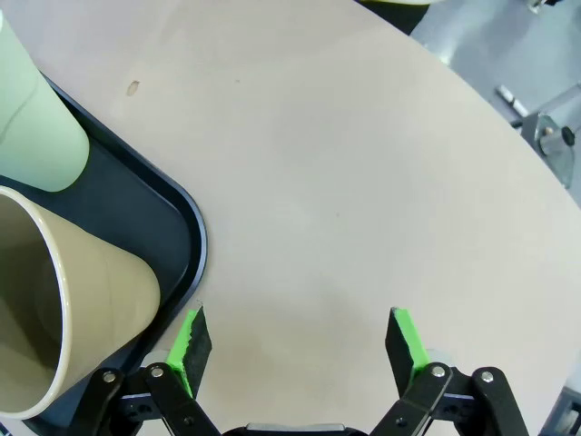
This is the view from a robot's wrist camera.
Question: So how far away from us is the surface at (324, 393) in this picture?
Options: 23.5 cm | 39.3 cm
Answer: 23.5 cm

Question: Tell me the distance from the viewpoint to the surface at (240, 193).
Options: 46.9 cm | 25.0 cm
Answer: 25.0 cm

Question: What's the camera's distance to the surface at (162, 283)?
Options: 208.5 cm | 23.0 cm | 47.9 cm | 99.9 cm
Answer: 23.0 cm

